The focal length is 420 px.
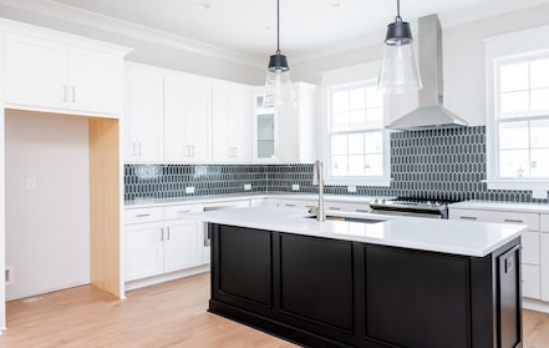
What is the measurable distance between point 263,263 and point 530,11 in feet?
11.8

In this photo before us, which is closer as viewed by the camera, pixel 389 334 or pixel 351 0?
pixel 389 334

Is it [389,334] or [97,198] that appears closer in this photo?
[389,334]

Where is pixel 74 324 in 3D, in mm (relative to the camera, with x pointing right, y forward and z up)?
(-1630, 3552, -1228)

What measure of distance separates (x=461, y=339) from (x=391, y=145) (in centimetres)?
327

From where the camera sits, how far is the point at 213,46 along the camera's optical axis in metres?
5.83

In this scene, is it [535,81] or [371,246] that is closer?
[371,246]

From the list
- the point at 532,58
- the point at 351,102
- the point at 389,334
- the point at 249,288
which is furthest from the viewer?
the point at 351,102

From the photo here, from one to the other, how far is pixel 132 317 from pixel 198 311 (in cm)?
55

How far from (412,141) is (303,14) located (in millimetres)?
1952

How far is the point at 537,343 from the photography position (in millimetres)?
2969

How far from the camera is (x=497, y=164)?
4.34 m

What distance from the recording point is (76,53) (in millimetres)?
3911

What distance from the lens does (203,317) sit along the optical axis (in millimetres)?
3652

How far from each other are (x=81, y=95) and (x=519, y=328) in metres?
3.94

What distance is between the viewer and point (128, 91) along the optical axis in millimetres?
4630

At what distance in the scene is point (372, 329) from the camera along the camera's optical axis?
8.62 feet

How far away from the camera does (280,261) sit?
10.4 ft

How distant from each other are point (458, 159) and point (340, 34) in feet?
6.94

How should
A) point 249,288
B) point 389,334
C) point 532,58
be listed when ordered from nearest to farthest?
point 389,334 < point 249,288 < point 532,58

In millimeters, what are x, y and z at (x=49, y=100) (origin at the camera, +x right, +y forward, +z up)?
(-1938, 3742, 635)

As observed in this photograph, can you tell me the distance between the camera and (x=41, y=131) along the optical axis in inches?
172

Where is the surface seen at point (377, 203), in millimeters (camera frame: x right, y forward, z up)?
(1134, 4585, -326)
